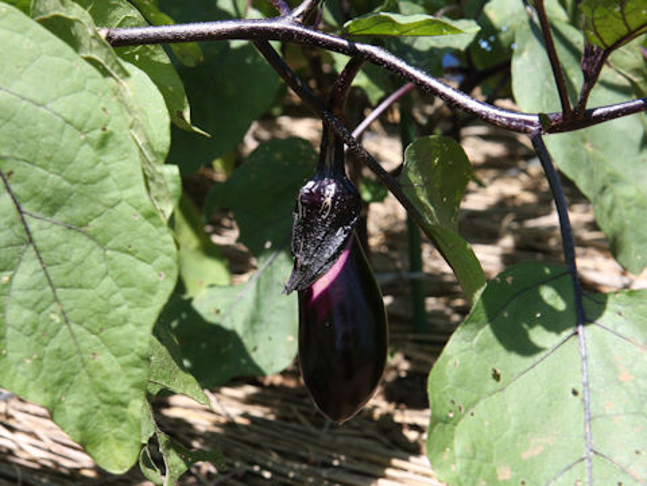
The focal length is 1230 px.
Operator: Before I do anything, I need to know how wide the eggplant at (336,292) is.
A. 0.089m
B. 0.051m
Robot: B
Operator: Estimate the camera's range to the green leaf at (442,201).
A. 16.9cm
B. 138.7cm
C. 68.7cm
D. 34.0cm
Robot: C
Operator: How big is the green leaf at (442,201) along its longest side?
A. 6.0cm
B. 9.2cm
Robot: B
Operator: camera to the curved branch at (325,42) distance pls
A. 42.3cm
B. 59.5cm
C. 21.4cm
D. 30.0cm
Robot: B
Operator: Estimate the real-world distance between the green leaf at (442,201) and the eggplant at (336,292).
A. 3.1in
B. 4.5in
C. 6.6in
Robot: A
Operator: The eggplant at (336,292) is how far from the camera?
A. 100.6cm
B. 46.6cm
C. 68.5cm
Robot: C
